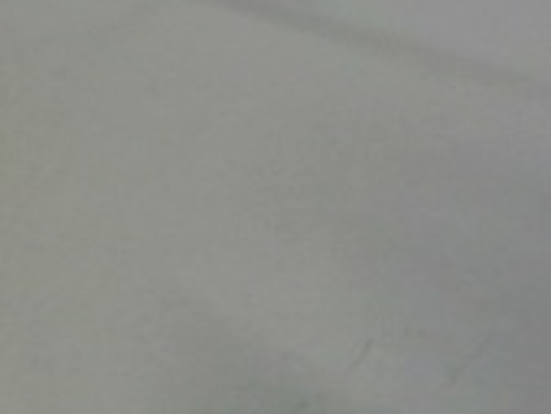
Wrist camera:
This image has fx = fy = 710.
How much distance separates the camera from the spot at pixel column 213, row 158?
7.9 in
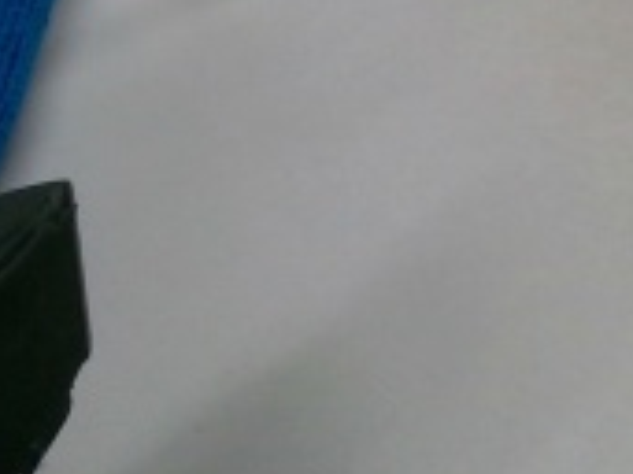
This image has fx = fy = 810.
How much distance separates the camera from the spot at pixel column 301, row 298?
6.4 in
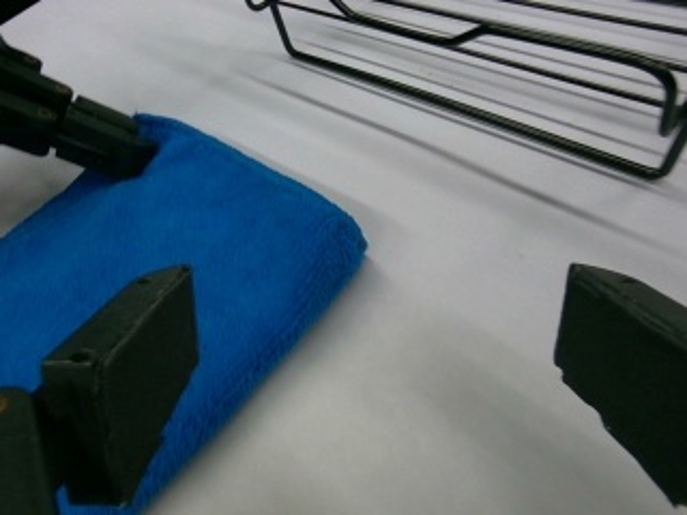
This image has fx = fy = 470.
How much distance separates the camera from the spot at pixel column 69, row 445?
2.5 in
